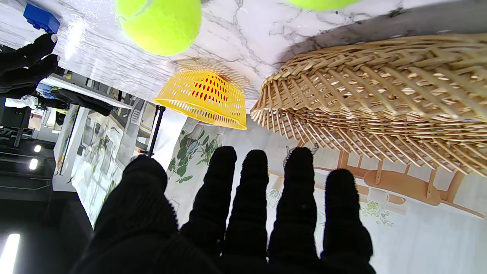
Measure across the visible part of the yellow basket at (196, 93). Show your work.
Physical size ≈ 15.3 cm
Opposite edges: (167, 82), (245, 111)
Size in the image = √((245 − 167)² + (111 − 82)²) = 83 px
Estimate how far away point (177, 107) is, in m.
0.453
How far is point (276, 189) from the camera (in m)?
0.747
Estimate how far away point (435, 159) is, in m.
0.267
